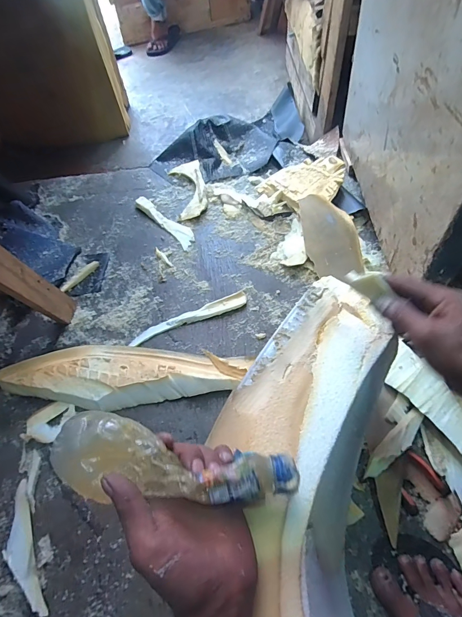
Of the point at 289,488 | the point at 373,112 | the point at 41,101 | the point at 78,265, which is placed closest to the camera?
the point at 289,488

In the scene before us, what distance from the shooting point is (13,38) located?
1.01m

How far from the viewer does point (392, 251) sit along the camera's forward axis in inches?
27.06

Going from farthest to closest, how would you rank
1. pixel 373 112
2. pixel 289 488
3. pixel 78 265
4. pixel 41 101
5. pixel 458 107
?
pixel 41 101, pixel 78 265, pixel 373 112, pixel 458 107, pixel 289 488

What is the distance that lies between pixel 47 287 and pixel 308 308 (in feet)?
1.66

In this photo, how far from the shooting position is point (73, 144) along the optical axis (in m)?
1.28

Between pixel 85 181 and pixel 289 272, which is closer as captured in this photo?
pixel 289 272

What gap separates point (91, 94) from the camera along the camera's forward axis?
1.19 metres

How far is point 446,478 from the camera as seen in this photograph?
54.2 centimetres

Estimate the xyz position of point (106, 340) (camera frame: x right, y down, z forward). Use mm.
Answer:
(-262, 67, 738)

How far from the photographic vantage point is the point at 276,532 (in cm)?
31.0

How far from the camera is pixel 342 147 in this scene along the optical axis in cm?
96.4

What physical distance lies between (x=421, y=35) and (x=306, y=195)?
36.8 centimetres

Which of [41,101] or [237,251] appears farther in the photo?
[41,101]

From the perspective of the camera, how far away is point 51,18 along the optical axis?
1.01 meters

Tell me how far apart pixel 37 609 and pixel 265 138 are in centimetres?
110.7

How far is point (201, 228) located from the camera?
0.88m

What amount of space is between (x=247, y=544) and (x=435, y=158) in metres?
0.54

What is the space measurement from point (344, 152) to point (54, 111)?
96.6 cm

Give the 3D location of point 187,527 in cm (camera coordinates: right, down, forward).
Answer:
(-3.4, 17.2, 27.6)

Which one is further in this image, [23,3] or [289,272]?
[23,3]

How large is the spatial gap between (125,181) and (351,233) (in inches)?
25.25

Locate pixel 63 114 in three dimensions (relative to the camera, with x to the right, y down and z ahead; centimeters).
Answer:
(-57.3, -66.4, 120.5)
